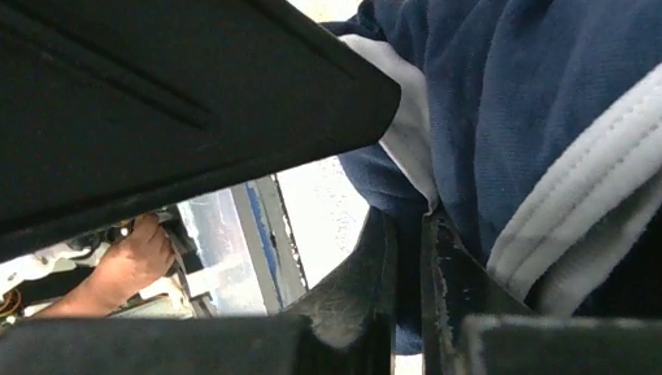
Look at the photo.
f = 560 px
Compute the depth of point column 443, row 286 in camera coordinates. (Unit: cm) Round it. Answer: 9
How far does the camera sit from point column 95, row 161 in cm? Round it. Answer: 9
What is the depth value of point column 467, row 116 in cm? Round it. Answer: 10
